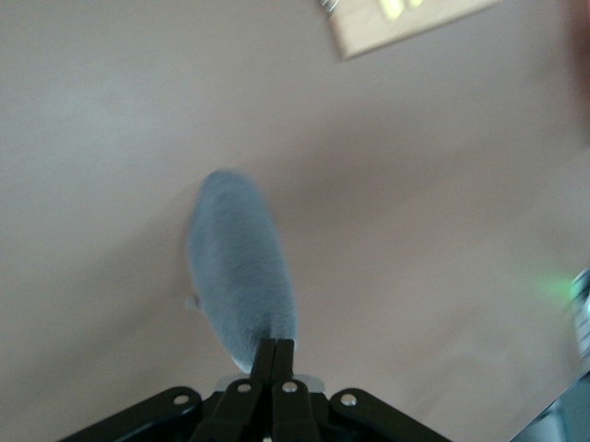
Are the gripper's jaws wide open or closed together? The gripper's jaws are closed together.
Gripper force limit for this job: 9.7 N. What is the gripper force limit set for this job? The gripper force limit is 9.7 N.
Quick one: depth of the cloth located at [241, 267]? About 9.1 in.
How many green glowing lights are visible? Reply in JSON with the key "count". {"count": 1}
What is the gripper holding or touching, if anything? A soft blue-grey fabric item
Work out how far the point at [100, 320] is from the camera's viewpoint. I'd say 17.1 in.
